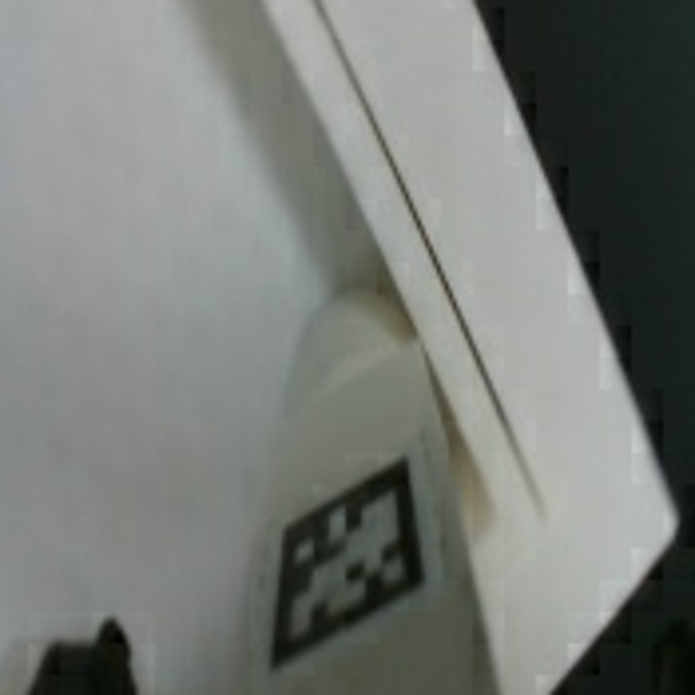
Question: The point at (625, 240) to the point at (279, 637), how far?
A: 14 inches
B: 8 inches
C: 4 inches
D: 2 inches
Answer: C

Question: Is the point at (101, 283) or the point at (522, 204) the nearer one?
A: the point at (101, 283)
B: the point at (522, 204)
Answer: B

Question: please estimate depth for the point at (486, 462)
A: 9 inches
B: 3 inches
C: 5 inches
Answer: C

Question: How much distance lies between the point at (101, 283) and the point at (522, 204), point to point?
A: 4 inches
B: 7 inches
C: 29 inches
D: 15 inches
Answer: A

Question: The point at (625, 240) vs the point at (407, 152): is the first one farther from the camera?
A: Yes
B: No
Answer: A

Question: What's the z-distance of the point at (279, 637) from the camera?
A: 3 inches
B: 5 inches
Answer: A

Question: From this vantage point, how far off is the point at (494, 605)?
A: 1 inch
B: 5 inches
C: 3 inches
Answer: B

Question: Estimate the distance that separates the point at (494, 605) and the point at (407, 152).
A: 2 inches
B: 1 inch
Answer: A

